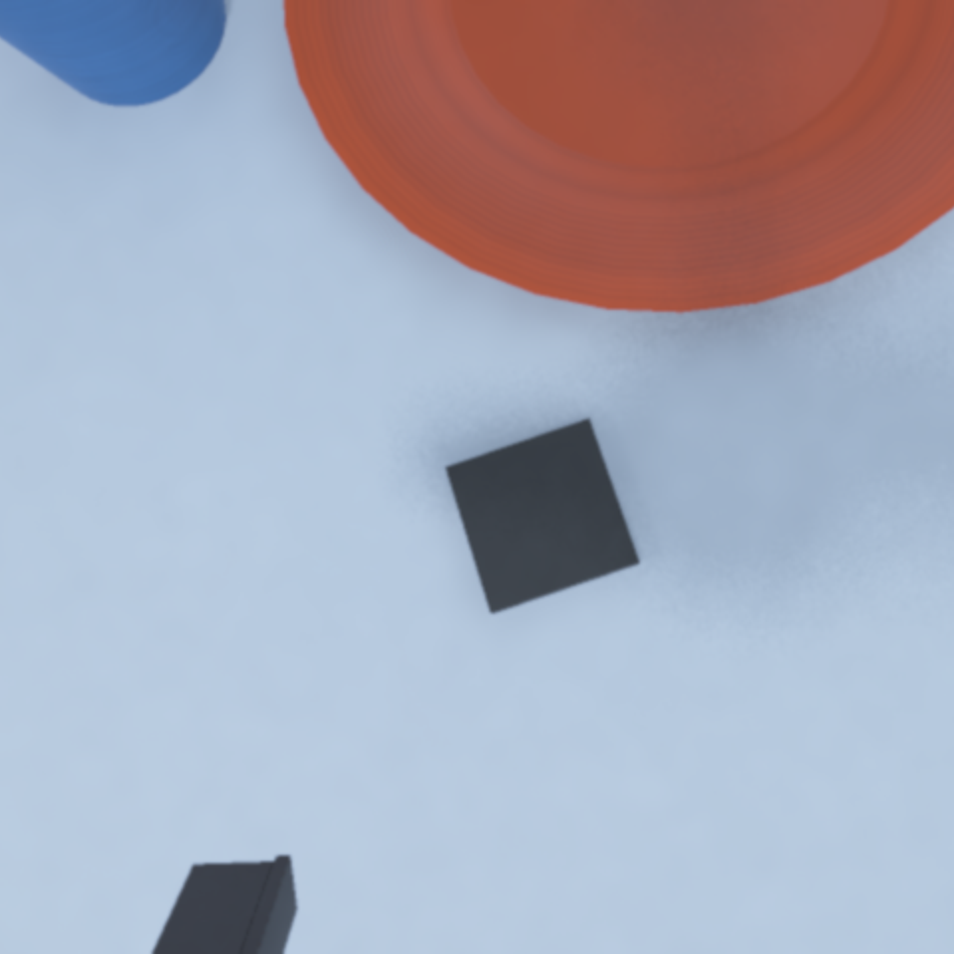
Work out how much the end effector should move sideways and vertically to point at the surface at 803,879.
5.9 cm right, then 9.7 cm down.
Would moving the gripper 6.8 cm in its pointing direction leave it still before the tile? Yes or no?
Yes.
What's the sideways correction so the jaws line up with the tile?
1.3 cm left.
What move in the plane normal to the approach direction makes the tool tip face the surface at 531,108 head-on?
1.5 cm left, then 10.7 cm up.
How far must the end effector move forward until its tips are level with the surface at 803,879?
11.2 cm.
